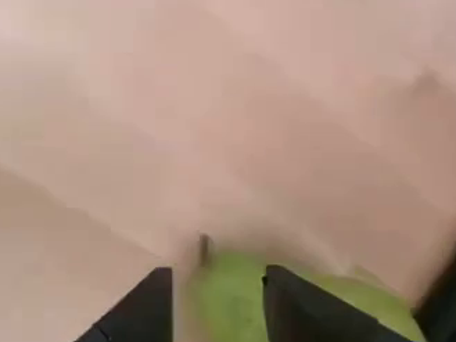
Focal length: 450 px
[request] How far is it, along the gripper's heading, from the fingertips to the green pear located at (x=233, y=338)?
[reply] Roughly 5.5 cm.
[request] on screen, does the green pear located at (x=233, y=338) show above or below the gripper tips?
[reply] Below.
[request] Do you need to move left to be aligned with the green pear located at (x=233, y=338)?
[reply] No.
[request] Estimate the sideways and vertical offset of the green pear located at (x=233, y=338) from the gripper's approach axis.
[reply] 1.3 cm right; 5.6 cm down.
